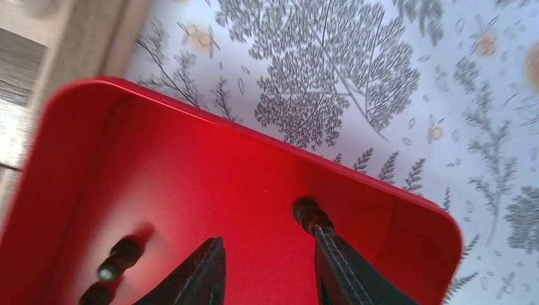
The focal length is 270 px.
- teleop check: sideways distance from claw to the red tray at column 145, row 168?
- Left by 7.5 centimeters
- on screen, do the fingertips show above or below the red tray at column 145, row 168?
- Below
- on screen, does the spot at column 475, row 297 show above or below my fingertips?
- Below
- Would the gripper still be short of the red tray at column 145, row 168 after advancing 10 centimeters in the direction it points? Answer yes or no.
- No
